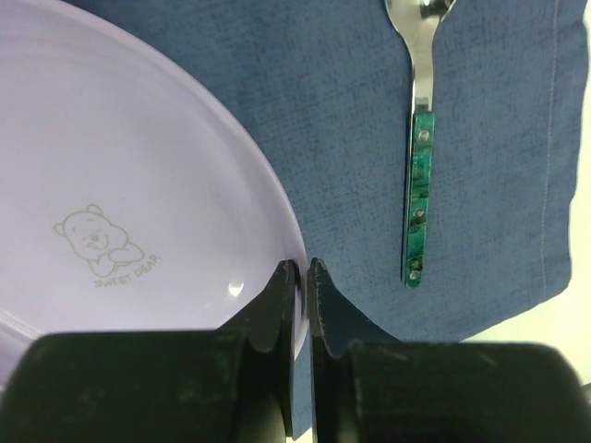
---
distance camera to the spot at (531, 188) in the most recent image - 231 mm
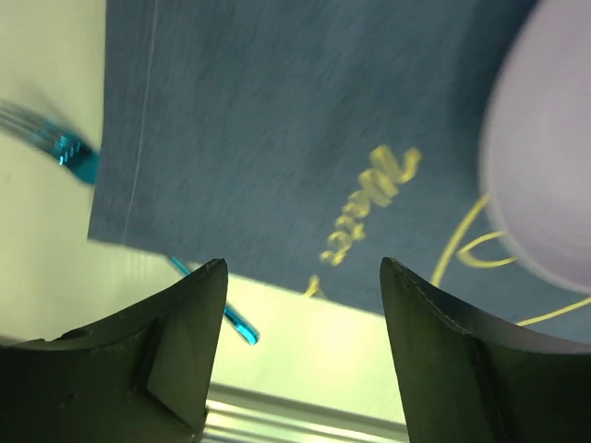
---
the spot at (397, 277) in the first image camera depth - 236 mm
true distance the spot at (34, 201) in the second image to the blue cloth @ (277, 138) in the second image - 160 mm
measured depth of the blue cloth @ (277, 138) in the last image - 190 mm
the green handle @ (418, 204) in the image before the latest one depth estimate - 211 mm
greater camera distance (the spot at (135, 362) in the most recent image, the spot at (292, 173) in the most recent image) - the spot at (292, 173) in the most recent image
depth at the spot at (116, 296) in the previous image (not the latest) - 187 mm
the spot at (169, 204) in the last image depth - 216 mm
